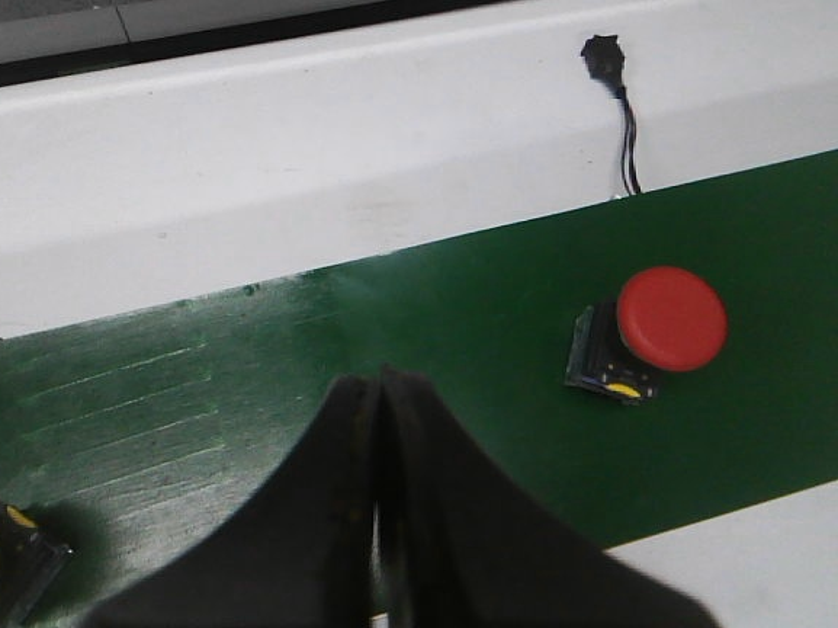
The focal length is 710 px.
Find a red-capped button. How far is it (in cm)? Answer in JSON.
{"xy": [671, 313], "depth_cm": 27.6}
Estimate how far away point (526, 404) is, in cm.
30.8
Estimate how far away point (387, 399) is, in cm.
11.0
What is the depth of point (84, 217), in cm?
40.0
